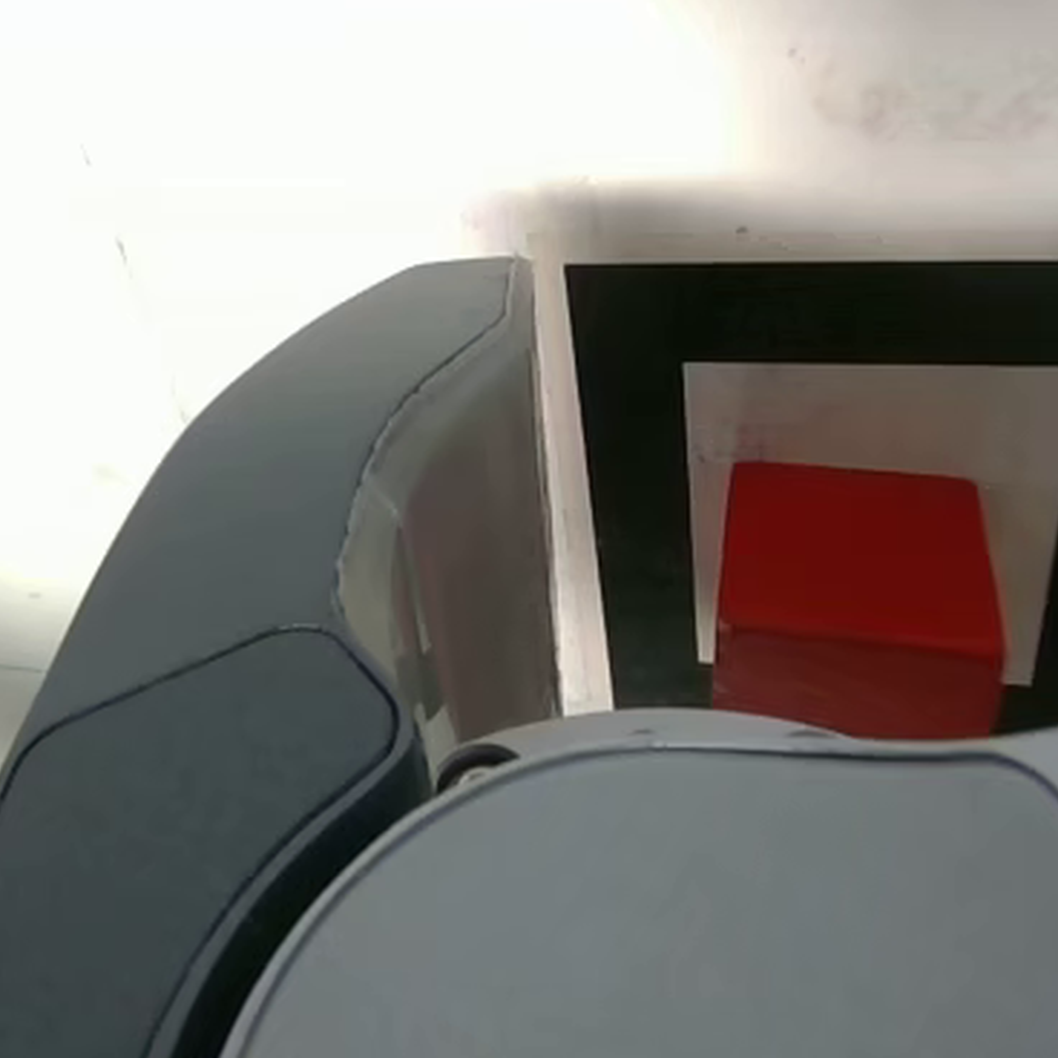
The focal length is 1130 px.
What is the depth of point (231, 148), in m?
0.18
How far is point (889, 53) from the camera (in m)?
0.15
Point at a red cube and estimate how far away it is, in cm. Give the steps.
Pixel: (858, 628)
Opposite edges: (719, 592), (1000, 614)
Size in the image = √((1000 − 719)² + (614 − 592)²) = 282 px
Actual size ≈ 4.0 cm
Depth = focal length × actual size ÷ size in the image = 1130 × 4.0 ÷ 282 = 16.0 cm
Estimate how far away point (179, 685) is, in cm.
7.4
